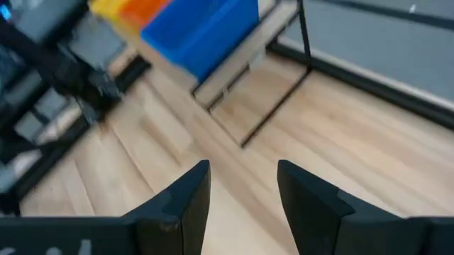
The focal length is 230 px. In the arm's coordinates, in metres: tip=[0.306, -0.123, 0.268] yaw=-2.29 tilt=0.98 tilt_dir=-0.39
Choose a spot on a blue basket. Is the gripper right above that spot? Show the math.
Blue basket: at (210, 25)
Spot straight below the gripper: (316, 235)
Offset right in the image ≈ -0.057 m
Offset up in the image ≈ 0.214 m
Image right, in the arm's axes = (cos(yaw), sin(yaw)) = (cos(-2.29), sin(-2.29)) = (-0.659, -0.752)
Image up, in the arm's axes = (-sin(yaw), cos(yaw)) = (0.752, -0.659)
Move = offset right × image right + offset up × image up = -0.057 × (-0.659, -0.752) + 0.214 × (0.752, -0.659) = (0.198, -0.098) m
New position = tip + move = (0.306, -0.123) + (0.198, -0.098) = (0.504, -0.221) m
Length of the move = √(0.198² + (-0.098)²) = 0.221 m
Lined up (within 0.02 m)? 0.221 ≥ 0.02, so no
